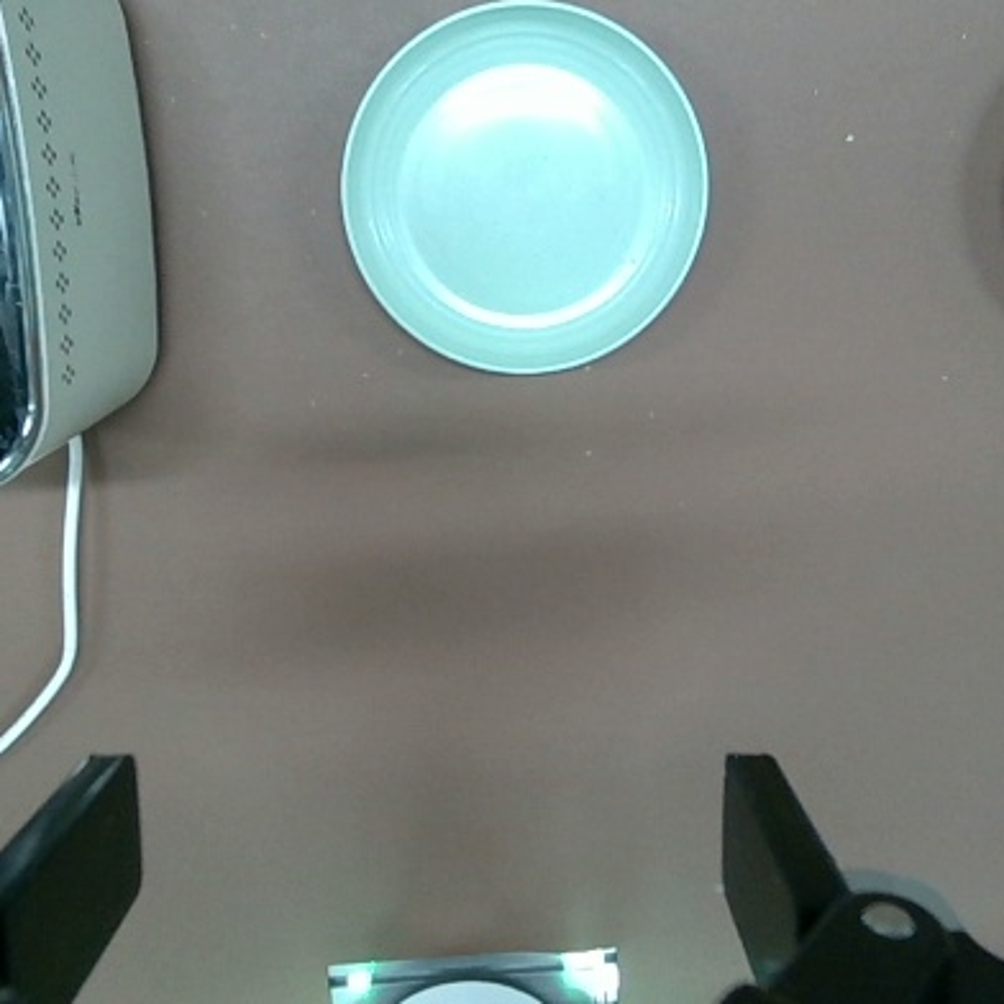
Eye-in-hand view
(1) Not the length, the width: how wide is the mint-green plate? [centimetres] Format: JSON
Solution: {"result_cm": 19.8}
(2) How far is the mint-green plate from where the picture was taken? [centimetres] Format: JSON
Solution: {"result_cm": 55.2}
